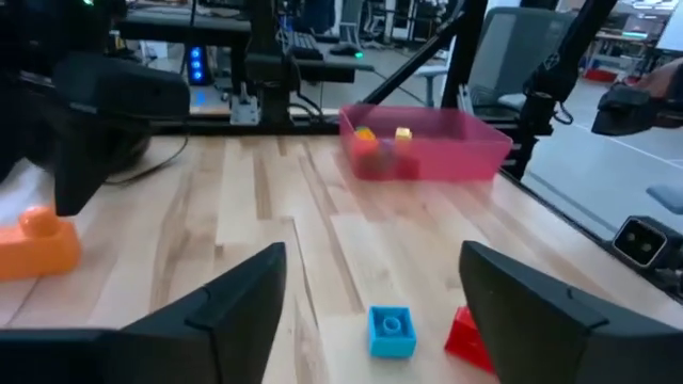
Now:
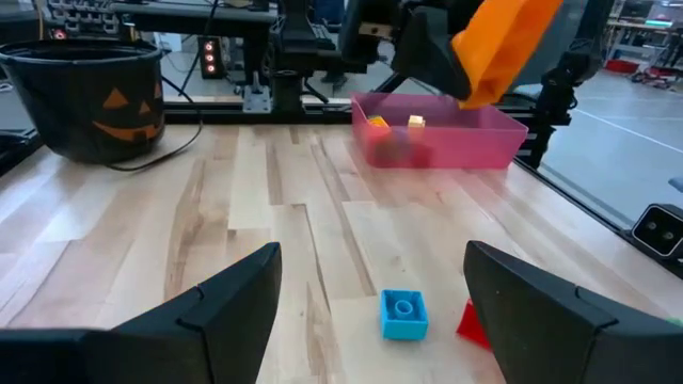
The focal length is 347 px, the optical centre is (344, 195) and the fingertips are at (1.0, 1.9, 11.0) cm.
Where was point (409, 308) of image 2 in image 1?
[397, 325]
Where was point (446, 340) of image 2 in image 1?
[434, 358]
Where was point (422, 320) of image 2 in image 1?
[410, 337]
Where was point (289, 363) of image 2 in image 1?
[277, 381]
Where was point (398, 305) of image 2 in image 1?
[386, 322]
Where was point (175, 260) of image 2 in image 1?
[161, 276]
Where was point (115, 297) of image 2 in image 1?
[100, 315]
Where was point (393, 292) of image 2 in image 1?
[381, 309]
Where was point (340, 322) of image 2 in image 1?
[328, 340]
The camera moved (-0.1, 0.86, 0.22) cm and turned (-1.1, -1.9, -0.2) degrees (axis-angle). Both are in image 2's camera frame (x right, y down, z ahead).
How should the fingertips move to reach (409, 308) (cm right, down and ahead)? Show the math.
Same point in image 1: (397, 325)
Lens distortion: small
Corrected for the turn = (397, 325) rotated by (1.1, 1.9, 0.2) degrees = (408, 318)
Disparity in y = 318 - 308 = 10 px
Pixels from centre = 318 - 195 = 123 px
Depth = (focal length * move down - pixels from centre * move ahead) / disparity = (347 * 0.86 - 123 * 0.22) / 10 = (298.42 - 27.06) / 10 = 271.36 / 10 = 27.1 cm
Right of the camera = (x - centre x) * depth / focal length = (409 - 344) * 27.1 / 347 = 5.1 cm
Down from the camera = (y - centre y) * depth / focal length = (308 - 195) * 27.1 / 347 = 8.8 cm
Offset = (right, down, depth) - fingertips = (5.1, 8.8, 27.1) - (1.0, 1.9, 11.0) = (4.1, 6.9, 16.1) cm
Is that point where the fingertips would close? no
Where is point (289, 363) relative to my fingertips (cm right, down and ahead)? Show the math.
Same point in image 1: (277, 381)
Lens distortion: small, but the parallax is too slight for a reliable depth
Depth by eye: about 23.8 cm
Right of the camera = (x - centre x) * depth / focal length = (289 - 344) * 23.8 / 347 = -3.8 cm
Down from the camera = (y - centre y) * depth / focal length = (363 - 195) * 23.8 / 347 = 11.5 cm
Offset = (right, down, depth) - fingertips = (-3.8, 11.5, 23.8) - (1.0, 1.9, 11.0) = (-4.8, 9.6, 12.8) cm
Is that point where the fingertips would close? no
